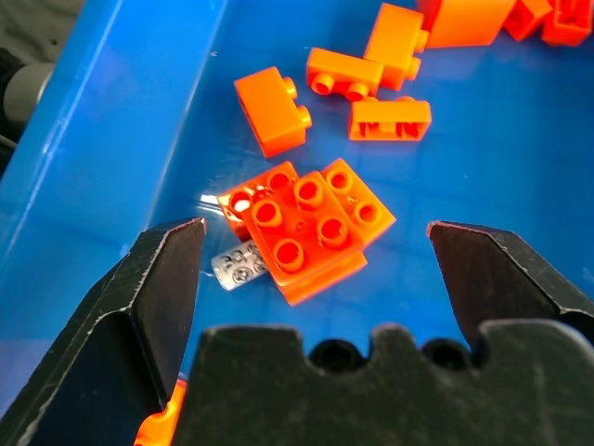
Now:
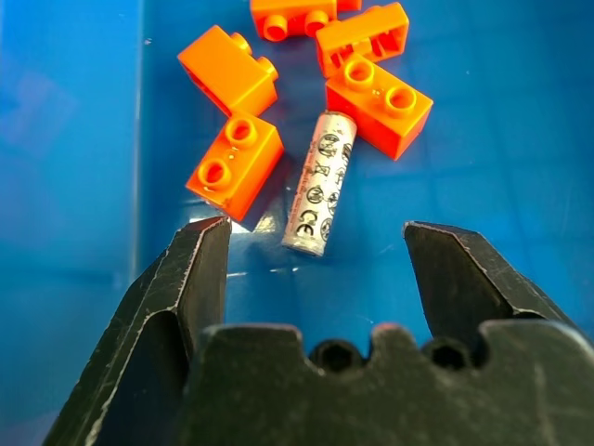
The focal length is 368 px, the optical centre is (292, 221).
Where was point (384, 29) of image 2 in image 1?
[409, 120]
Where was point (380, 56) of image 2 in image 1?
[400, 137]
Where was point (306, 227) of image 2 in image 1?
moved
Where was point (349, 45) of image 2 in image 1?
[376, 123]
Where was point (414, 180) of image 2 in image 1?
[391, 248]
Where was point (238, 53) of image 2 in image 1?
[284, 96]
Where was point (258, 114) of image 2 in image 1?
[284, 152]
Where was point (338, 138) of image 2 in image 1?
moved
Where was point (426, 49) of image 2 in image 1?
[439, 142]
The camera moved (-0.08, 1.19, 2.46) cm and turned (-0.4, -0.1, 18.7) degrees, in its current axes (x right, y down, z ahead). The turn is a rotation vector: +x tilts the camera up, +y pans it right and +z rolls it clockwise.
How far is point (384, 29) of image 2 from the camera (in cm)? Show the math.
Match in image 1: (409, 120)
Lens distortion: small
With the camera's turn undone = (409, 120) rotated by (0.4, 0.1, -18.7) degrees = (371, 85)
Disparity in y = 85 - 29 = 56 px
Pixels from centre = 85 - 221 = -136 px
Depth = (focal length · move down - pixels from centre · move ahead) / disparity = (368 · 1.19 - (-136) · 2.46) / 56 = (437.92 - (-334.56)) / 56 = 772.48 / 56 = 13.8 cm
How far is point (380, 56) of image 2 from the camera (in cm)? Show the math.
Match in image 1: (400, 137)
Lens distortion: small
With the camera's turn undone = (400, 137) rotated by (0.4, 0.1, -18.7) degrees = (368, 104)
Disparity in y = 104 - 56 = 48 px
Pixels from centre = 104 - 221 = -117 px
Depth = (focal length · move down - pixels from centre · move ahead) / disparity = (368 · 1.19 - (-117) · 2.46) / 48 = (437.92 - (-287.82)) / 48 = 725.74 / 48 = 15.1 cm
